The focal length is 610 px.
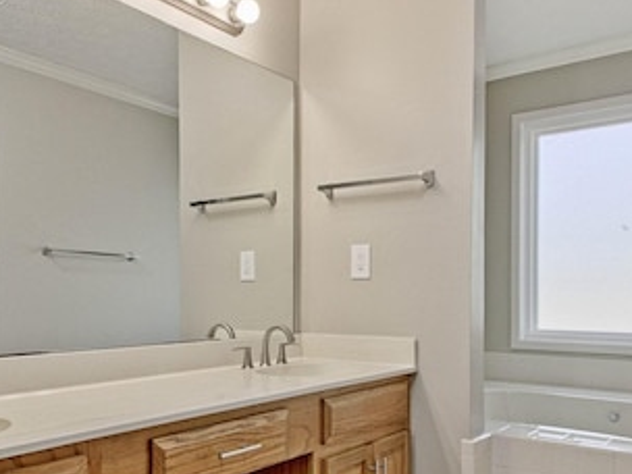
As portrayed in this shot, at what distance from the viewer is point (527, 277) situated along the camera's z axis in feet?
11.7

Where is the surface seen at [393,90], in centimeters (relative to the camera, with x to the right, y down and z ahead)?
(31, -57, 249)

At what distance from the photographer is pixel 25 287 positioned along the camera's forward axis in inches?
69.5

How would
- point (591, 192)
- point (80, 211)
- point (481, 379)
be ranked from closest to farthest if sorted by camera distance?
point (80, 211) → point (481, 379) → point (591, 192)

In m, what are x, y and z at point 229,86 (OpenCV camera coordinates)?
(-0.33, -0.57, 2.48)

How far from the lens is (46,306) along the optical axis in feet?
5.92

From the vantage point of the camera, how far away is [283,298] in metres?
2.59

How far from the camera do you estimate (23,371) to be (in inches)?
67.8

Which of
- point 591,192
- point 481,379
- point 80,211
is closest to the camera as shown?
point 80,211

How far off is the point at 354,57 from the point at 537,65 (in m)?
1.51

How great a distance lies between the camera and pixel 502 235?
3650 mm

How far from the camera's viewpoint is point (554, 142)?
11.7 feet

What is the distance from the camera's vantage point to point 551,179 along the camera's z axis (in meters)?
3.57

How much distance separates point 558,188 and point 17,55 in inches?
111

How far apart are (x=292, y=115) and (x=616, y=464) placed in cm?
188

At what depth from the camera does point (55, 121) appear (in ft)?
6.26

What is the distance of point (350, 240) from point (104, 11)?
3.89 ft

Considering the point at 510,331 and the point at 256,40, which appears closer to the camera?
the point at 256,40

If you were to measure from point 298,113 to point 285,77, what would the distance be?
6.0 inches

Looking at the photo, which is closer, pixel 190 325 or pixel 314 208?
pixel 190 325

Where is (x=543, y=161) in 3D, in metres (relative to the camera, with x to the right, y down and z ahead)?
(1.34, -0.43, 3.61)

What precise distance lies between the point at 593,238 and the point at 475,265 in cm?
151
